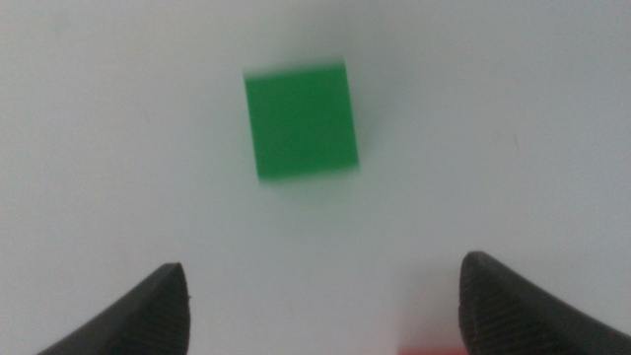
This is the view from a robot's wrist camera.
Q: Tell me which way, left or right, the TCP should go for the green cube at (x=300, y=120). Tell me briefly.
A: Measured against the claw, the green cube at (x=300, y=120) lies left.
